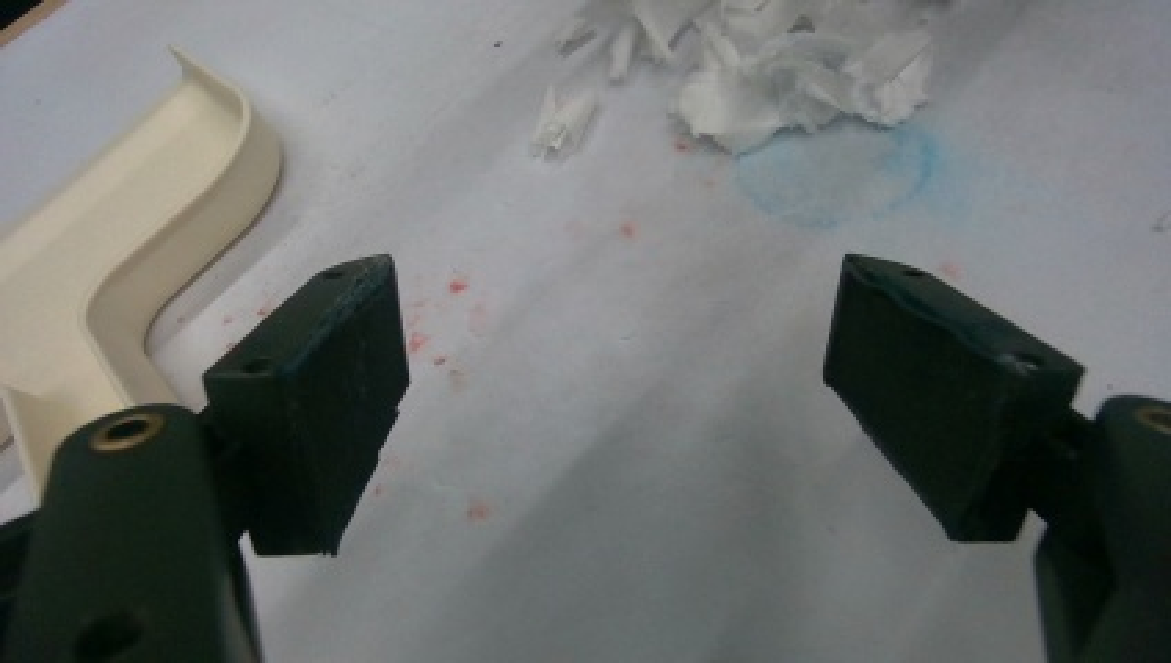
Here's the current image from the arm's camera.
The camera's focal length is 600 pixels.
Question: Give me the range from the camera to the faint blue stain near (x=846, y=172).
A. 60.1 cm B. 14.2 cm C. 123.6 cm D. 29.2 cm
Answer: B

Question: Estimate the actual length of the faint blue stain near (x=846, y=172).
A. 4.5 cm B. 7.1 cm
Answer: A

